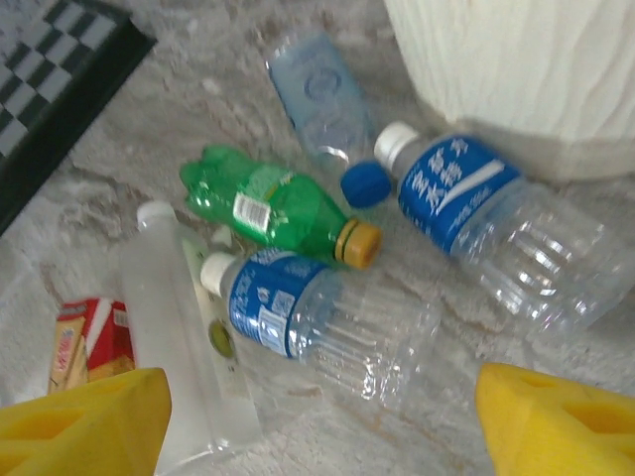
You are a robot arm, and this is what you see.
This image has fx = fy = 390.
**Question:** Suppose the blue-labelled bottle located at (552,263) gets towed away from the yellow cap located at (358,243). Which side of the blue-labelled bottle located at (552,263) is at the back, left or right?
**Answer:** Left

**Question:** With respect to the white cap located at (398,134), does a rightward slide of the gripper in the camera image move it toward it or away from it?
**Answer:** Toward it

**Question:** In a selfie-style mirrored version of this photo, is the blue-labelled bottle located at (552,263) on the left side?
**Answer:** Yes

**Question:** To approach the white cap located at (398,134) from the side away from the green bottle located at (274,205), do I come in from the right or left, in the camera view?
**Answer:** Right

